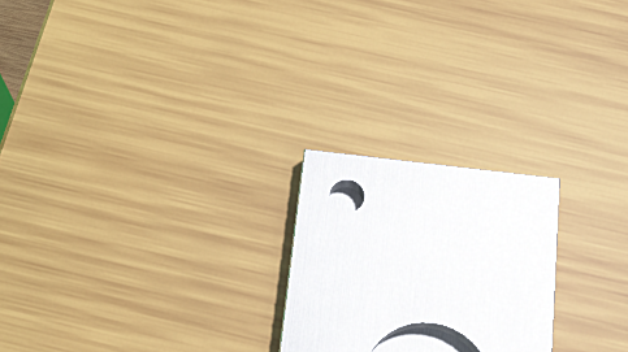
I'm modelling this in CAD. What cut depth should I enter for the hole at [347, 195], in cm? 0.7 cm.
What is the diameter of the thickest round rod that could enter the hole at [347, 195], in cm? 1.1 cm.
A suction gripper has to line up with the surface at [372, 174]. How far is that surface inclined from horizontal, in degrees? 0 degrees.
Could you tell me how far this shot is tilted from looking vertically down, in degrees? 23 degrees.
